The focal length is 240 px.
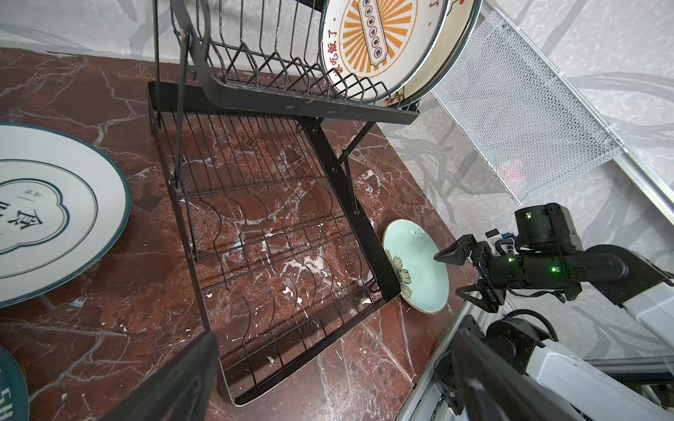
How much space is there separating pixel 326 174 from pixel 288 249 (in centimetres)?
18.5

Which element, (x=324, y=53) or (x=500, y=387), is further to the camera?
(x=324, y=53)

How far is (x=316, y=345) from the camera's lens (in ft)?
1.090

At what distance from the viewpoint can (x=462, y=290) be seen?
0.534m

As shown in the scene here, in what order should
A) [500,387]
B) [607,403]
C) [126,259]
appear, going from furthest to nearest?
[607,403] > [126,259] > [500,387]

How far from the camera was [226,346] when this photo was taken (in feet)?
0.979

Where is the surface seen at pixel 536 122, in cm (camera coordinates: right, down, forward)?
(46.6, -18.8, 54.5)

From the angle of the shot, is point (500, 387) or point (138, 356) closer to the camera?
point (500, 387)

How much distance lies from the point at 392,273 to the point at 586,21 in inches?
23.89

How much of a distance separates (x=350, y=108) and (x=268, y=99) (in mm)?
89

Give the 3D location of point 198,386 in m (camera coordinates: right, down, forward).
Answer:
(-0.049, 0.059, 0.084)

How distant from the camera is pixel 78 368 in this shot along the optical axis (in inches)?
9.03

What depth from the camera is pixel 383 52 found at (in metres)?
0.295

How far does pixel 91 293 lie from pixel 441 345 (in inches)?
22.05

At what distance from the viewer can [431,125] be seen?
0.720 meters

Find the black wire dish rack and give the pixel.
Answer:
(277, 204)

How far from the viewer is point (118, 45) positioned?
0.422 m

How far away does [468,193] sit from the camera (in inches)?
27.56
